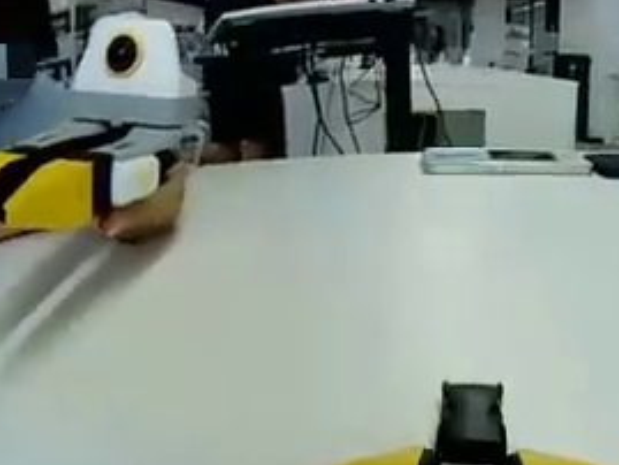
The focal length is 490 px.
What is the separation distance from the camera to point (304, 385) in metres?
0.163

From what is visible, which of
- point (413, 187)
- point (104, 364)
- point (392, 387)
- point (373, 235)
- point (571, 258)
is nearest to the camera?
point (392, 387)

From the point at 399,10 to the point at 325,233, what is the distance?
41.6cm

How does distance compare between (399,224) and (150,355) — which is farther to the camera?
(399,224)

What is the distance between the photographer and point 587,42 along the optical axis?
361.2 centimetres

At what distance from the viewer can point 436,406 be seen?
142 mm

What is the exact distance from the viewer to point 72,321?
0.230m

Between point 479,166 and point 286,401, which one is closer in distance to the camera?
point 286,401

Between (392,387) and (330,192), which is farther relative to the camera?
(330,192)

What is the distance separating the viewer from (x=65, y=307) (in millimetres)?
247

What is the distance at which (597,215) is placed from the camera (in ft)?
0.918

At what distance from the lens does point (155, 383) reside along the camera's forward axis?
0.571 feet

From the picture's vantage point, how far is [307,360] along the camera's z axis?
0.178 metres

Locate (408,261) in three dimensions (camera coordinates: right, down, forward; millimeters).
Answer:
(52, 15, 250)

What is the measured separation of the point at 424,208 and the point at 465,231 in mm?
57

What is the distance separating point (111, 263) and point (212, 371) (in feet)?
0.525

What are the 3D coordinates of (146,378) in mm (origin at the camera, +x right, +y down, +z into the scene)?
(-68, 55, 178)

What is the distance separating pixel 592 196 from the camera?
1.054 feet

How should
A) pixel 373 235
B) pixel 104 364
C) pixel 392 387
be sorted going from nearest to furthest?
pixel 392 387
pixel 104 364
pixel 373 235

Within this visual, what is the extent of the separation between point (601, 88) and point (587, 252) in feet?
13.882

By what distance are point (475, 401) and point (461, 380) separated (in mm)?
21

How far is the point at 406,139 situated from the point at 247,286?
0.650m

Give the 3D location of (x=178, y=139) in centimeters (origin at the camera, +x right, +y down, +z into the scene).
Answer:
(-8.3, -5.5, 28.8)
